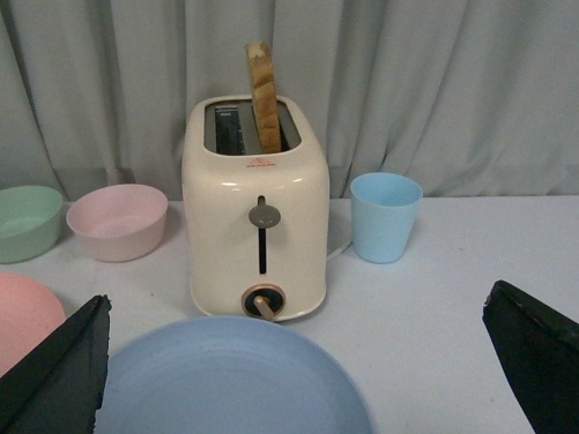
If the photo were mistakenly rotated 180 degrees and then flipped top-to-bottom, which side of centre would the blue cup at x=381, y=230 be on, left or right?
left
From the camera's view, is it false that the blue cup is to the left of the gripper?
yes
